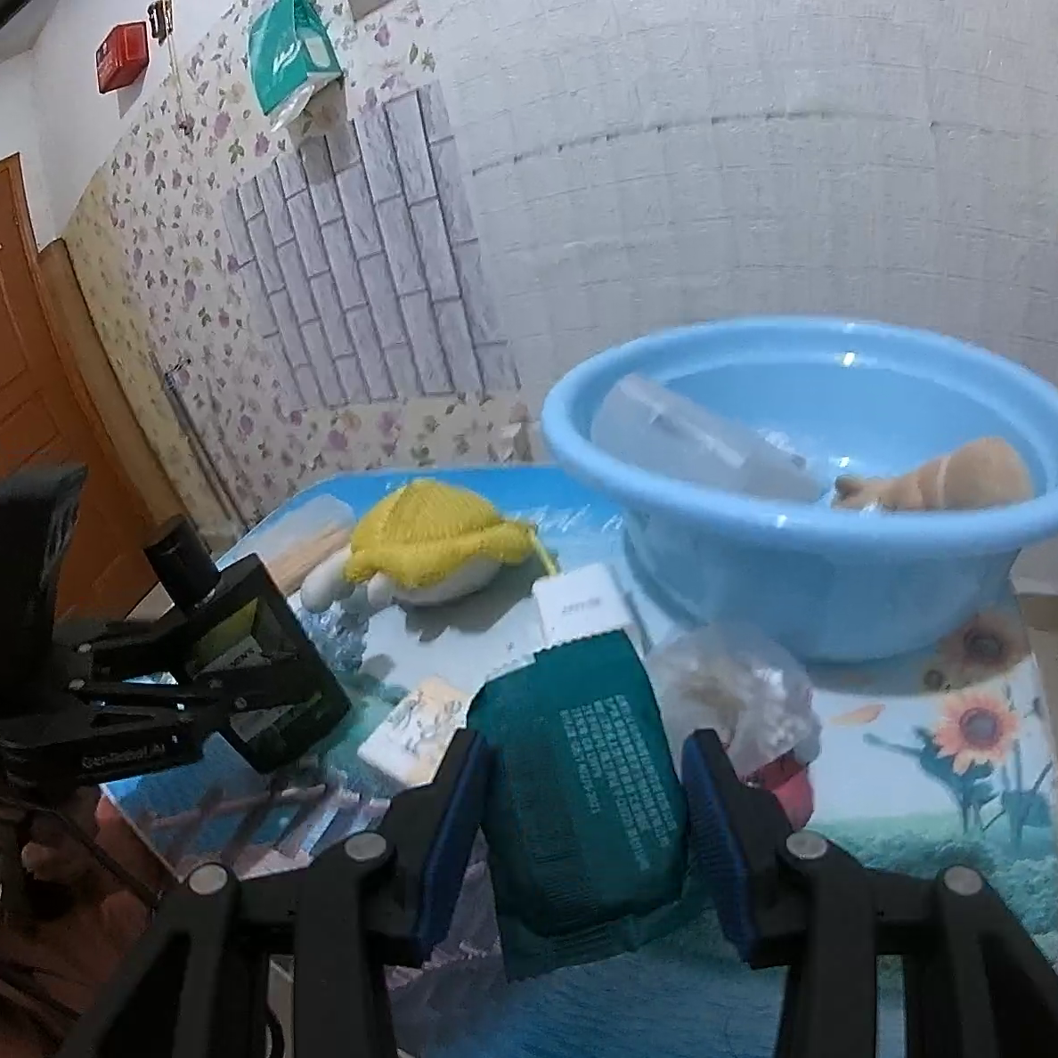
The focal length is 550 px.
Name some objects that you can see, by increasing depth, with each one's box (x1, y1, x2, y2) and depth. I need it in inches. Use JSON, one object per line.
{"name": "clear plastic bag", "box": [646, 624, 820, 781], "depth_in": 6.5}
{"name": "clear plastic container", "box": [590, 374, 824, 502], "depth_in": 7.0}
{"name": "white charger adapter", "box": [533, 563, 644, 653], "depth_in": 9.1}
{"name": "yellow turtle plush toy", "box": [301, 478, 546, 613], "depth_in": 9.7}
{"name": "clear plastic bag", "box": [296, 598, 370, 676], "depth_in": 11.5}

